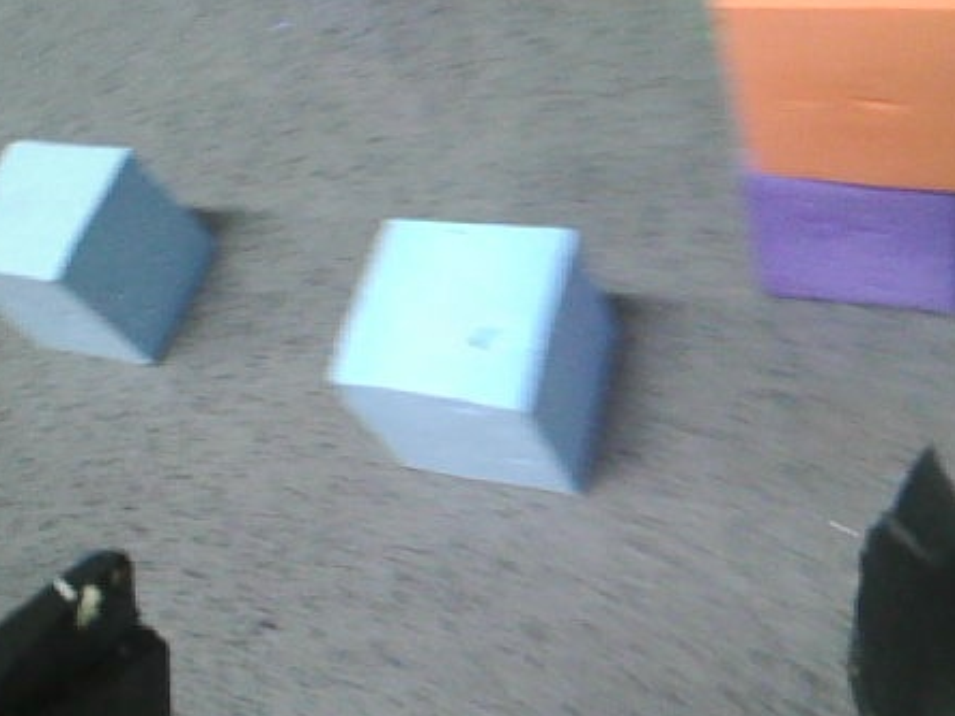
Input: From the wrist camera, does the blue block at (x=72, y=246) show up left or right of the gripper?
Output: Left for the blue block at (x=72, y=246).
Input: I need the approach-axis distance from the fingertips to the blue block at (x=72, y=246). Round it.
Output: Roughly 10 in.
